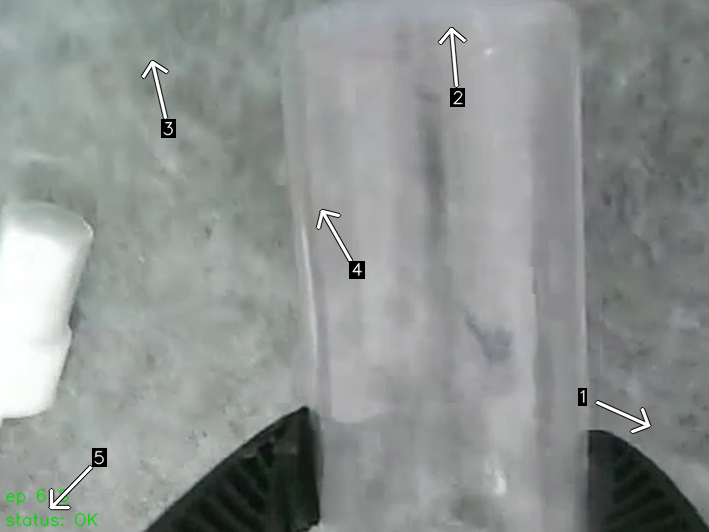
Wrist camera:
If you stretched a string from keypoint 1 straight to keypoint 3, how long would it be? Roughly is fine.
about 122 mm
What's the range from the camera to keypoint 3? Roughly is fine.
about 163 mm
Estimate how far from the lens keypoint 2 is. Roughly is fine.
about 121 mm
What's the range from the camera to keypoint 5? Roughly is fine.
about 198 mm
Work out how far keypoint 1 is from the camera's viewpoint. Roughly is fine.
about 141 mm
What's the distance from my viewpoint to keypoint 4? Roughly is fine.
about 136 mm
